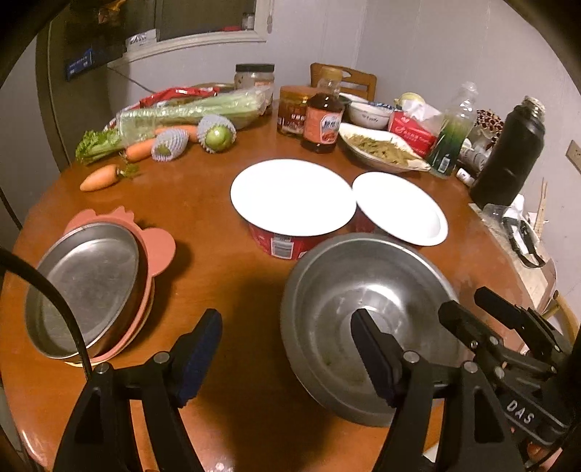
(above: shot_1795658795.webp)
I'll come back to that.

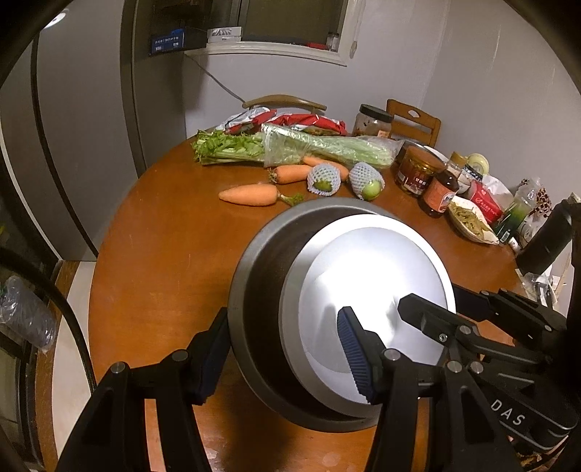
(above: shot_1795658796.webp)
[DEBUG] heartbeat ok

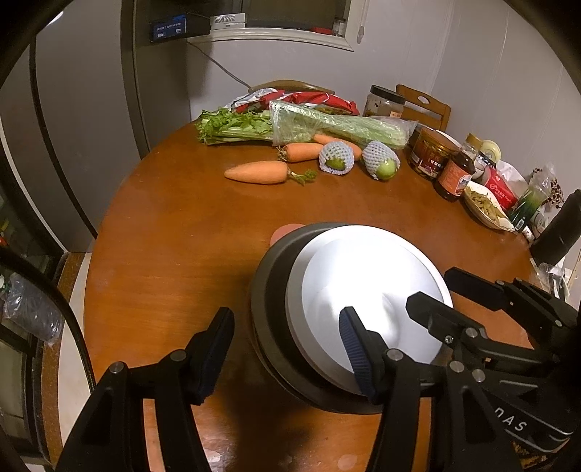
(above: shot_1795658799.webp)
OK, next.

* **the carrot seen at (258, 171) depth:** 11.3 inches
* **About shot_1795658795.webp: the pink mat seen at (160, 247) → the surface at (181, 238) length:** 2.3 inches
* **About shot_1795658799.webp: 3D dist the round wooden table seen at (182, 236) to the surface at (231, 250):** 2.5 inches
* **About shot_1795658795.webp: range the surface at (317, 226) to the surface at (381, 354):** 4.4 inches
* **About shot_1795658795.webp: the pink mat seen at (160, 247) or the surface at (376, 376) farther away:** the pink mat seen at (160, 247)
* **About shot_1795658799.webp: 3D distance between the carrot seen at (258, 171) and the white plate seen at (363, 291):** 8.4 inches
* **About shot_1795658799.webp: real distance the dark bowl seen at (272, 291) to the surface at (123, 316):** 6.5 inches
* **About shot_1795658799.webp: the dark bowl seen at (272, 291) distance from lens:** 5.0 inches
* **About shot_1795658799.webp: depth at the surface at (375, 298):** 5.9 inches
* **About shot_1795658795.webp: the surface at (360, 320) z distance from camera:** 3.7 inches
